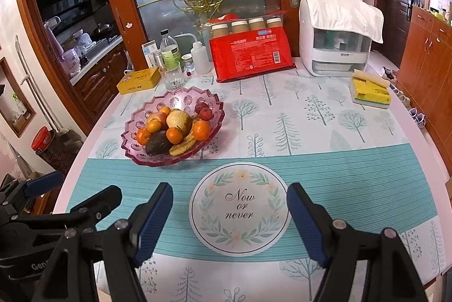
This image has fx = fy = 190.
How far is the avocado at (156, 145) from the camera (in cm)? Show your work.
Actual span ≈ 5.3 cm
Endpoints: (151, 135), (162, 154)
Apparent span = √((162 − 151)² + (154 − 135)²) = 22 px
Depth = focal length × actual span ÷ apparent span = 190 × 5.3 ÷ 22 = 45.8 cm
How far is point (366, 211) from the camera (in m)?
0.297
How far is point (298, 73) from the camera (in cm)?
65.5
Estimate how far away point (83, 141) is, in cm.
132.5
